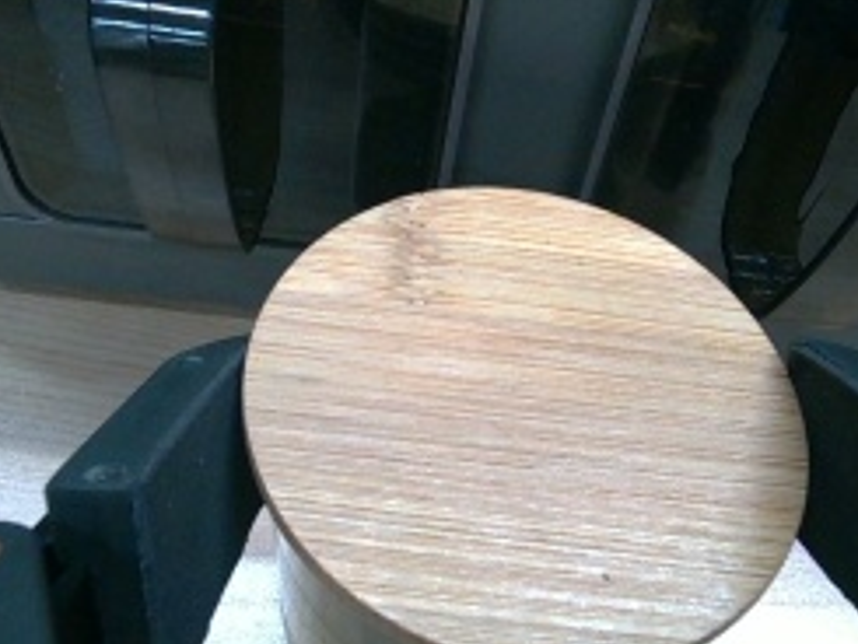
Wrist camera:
grip width for the round wooden lid	56 millimeters.
